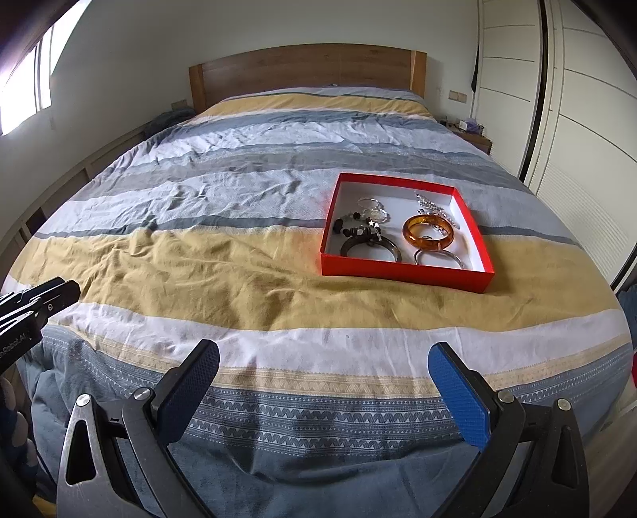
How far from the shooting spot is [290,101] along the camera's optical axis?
121.1 centimetres

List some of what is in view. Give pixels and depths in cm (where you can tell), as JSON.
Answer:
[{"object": "headboard", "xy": [307, 72], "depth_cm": 137.0}, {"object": "plain metal bangle", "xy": [438, 257]}, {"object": "low ledge", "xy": [80, 167]}, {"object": "dark ring bracelet", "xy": [372, 248]}, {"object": "amber bangle", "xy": [428, 235]}, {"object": "silver chain", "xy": [432, 209]}]

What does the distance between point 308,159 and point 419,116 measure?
1.019 metres

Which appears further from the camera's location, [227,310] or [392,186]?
[392,186]

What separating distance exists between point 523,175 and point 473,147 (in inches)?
31.30

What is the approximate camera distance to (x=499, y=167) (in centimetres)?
59.0

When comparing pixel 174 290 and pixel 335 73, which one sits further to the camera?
pixel 335 73

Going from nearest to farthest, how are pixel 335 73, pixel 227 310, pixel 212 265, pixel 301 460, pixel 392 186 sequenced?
1. pixel 301 460
2. pixel 227 310
3. pixel 212 265
4. pixel 392 186
5. pixel 335 73

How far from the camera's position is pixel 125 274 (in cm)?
27.6

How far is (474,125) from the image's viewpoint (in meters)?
1.384

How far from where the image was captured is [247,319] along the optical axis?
0.789ft

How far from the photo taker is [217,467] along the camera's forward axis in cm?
13.4

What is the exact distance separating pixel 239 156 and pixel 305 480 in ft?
2.258

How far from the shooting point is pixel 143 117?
1.356 metres

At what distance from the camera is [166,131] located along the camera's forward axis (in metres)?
1.070

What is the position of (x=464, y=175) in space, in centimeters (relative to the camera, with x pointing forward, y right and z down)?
(48.7, 33.5, -22.9)

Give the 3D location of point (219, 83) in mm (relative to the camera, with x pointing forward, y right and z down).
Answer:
(1392, -837, -1491)

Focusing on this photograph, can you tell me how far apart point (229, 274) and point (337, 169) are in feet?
1.083
